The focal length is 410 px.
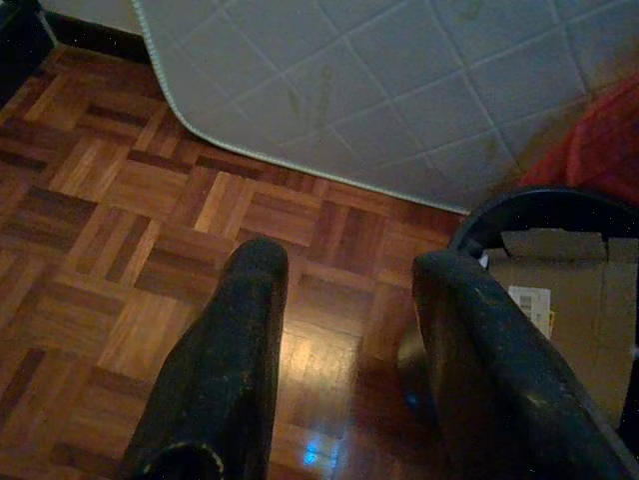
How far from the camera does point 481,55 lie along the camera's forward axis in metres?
0.453

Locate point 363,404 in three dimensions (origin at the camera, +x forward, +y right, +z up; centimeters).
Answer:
(57.8, 5.6, -23.5)

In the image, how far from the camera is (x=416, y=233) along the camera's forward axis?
0.698 meters

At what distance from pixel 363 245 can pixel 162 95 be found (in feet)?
1.609

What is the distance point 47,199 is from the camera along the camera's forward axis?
67.3cm

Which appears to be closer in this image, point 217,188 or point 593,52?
point 593,52

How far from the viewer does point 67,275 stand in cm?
61.9

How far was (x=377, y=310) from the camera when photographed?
63.9cm

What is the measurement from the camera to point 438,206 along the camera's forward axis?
713 mm

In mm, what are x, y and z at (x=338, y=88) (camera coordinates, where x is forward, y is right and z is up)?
(542, 20, 202)

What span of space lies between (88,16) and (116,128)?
0.223 meters

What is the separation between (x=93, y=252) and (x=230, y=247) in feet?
0.705

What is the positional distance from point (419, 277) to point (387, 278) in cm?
57.0

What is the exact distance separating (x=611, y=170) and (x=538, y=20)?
16.8 cm

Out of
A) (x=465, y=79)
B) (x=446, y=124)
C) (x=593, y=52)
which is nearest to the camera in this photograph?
(x=593, y=52)

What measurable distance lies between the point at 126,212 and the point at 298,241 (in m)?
0.292

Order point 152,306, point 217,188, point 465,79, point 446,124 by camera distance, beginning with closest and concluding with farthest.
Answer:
point 465,79
point 446,124
point 152,306
point 217,188

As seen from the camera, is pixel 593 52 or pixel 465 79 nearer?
pixel 593 52

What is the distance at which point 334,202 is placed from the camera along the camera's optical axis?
70.9 centimetres

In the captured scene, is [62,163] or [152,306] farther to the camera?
[62,163]

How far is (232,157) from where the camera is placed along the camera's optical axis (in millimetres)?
732

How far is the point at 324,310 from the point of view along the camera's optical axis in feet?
2.071

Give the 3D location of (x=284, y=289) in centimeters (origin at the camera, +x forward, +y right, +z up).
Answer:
(9.2, -0.9, -1.1)
